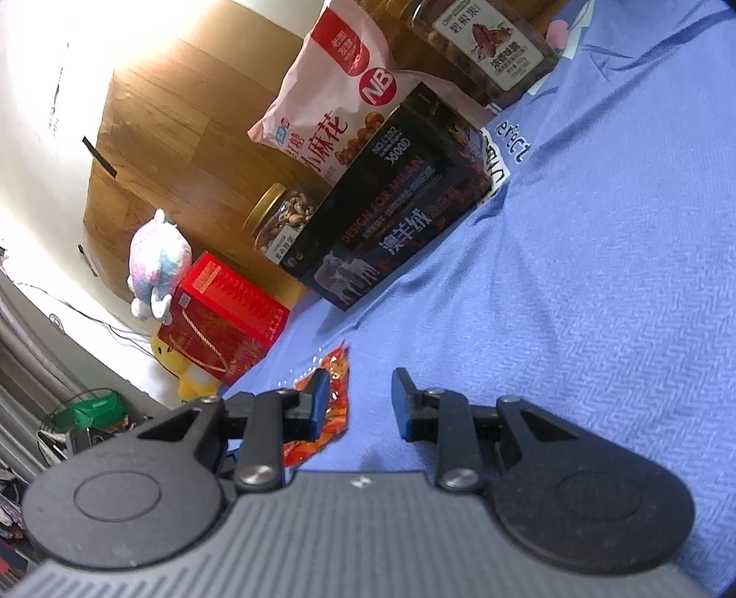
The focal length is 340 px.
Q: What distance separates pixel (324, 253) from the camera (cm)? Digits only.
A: 29.3
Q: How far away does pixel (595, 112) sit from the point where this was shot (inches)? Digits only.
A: 5.1
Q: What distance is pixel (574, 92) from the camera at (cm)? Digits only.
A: 14.8
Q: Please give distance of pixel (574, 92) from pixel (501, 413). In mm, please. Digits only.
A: 192
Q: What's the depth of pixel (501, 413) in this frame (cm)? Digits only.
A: 8.0
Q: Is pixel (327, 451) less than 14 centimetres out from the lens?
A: no
